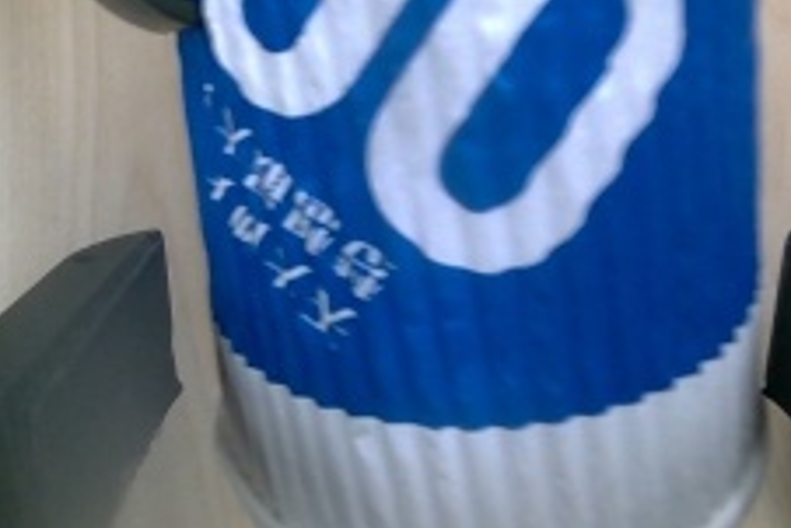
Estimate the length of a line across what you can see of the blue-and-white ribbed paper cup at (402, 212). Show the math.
Actual span ≈ 5.3 cm
Edge pixels: (205, 215), (755, 208)
Span in pixels = sqrt((755 - 205)^2 + (215 - 208)^2) = 550 px
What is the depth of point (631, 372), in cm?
7.1
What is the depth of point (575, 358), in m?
0.07
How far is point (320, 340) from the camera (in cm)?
6.6
